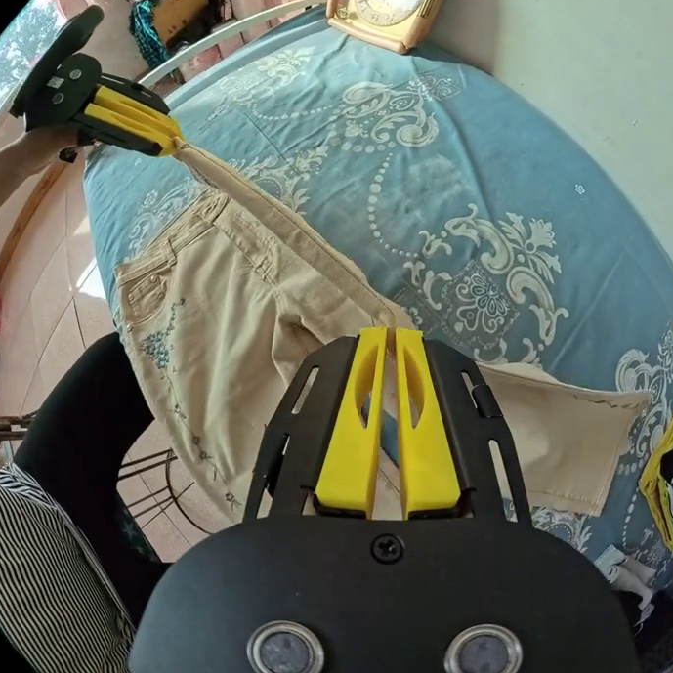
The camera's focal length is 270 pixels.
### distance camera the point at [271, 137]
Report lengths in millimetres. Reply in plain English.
About 422 mm.

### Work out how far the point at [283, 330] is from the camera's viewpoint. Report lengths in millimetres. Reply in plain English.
Around 321 mm.

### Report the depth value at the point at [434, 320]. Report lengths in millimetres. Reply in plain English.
The point at [434, 320] sits about 332 mm away.

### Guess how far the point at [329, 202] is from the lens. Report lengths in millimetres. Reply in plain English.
Close to 381 mm.

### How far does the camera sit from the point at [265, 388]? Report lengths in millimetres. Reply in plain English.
It's roughly 338 mm from the lens.

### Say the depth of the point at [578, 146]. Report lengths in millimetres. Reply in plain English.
322 mm, roughly.

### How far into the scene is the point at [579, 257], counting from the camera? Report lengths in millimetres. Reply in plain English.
I'd say 303 mm.

